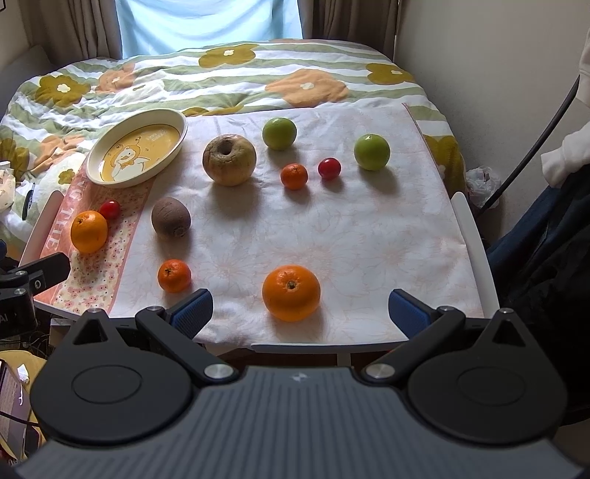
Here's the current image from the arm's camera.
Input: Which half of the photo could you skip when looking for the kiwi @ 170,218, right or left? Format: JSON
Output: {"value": "right"}
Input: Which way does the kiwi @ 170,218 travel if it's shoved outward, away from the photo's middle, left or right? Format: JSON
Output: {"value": "left"}
